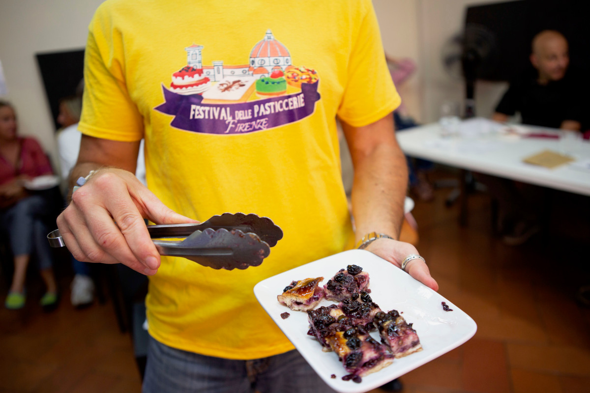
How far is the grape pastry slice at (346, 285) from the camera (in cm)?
79.1
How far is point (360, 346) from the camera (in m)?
0.675
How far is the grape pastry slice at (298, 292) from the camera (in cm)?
76.7
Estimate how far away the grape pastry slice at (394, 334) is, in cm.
67.4
